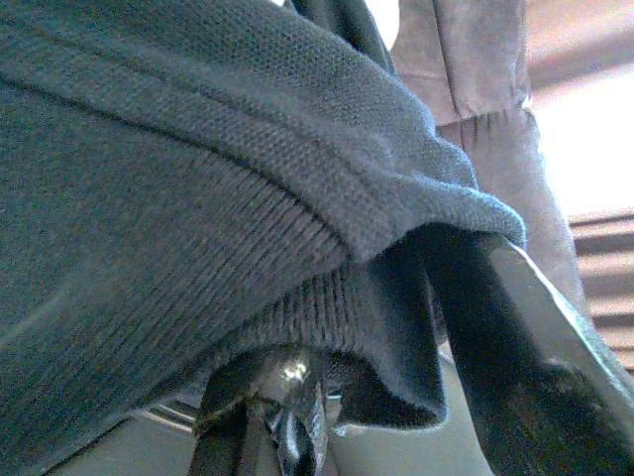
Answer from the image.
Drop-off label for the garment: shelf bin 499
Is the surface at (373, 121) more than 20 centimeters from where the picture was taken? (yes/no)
no

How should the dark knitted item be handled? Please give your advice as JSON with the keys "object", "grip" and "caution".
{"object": "dark knit garment", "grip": "pinch a fold gently but firmly", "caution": "avoid snagging or stretching the knit"}

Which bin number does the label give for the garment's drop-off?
The label gives bin 499.

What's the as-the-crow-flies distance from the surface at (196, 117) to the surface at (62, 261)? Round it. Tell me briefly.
Roughly 3 centimeters in a straight line.

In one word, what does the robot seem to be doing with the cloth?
Grasping

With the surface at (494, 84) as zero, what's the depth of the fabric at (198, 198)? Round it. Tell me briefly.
My estimate is -81 centimeters.

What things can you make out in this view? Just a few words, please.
Dark knit garment, black gripper parts, grey cushioned furniture

